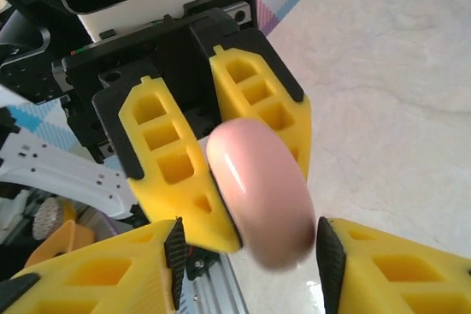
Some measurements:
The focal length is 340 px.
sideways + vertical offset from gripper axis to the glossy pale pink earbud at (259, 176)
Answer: Right by 0.2 centimeters, up by 1.8 centimeters
